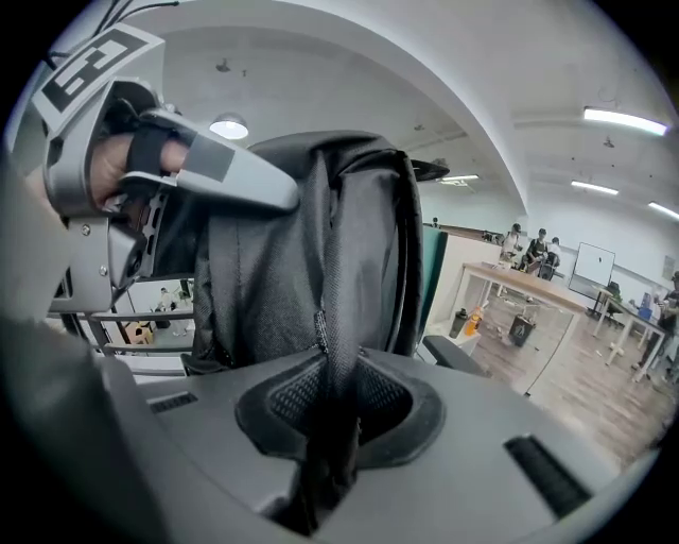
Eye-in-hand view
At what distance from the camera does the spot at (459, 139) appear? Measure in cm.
251.1 cm

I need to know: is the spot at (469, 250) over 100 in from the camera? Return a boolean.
false

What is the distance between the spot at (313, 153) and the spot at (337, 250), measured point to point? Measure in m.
0.083 m

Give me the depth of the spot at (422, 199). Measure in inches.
209.0 in

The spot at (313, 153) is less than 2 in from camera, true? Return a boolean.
false

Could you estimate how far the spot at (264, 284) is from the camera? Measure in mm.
116 mm

